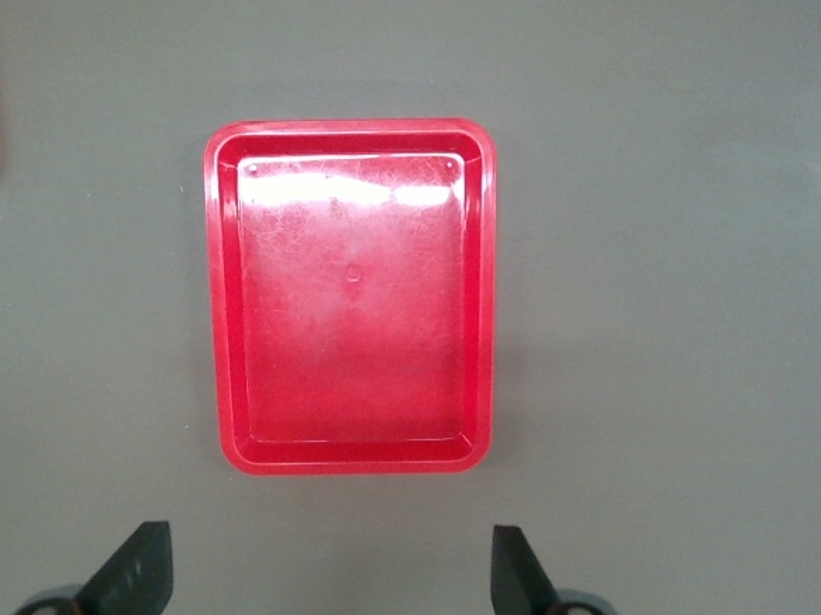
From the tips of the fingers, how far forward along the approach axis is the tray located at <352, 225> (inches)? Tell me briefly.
Estimated 15.1 inches.
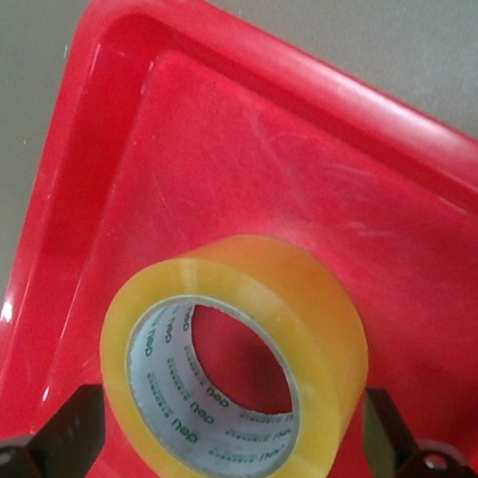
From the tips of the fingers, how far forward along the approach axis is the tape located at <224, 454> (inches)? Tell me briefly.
Estimated 1.0 inches.
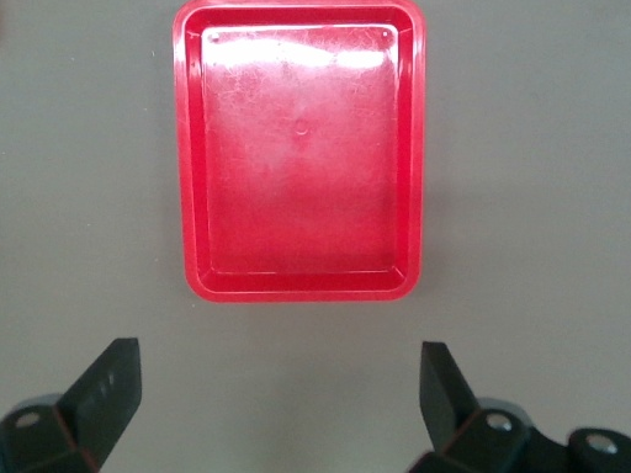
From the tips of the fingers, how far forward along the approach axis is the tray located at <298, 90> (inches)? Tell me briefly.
Estimated 15.3 inches.
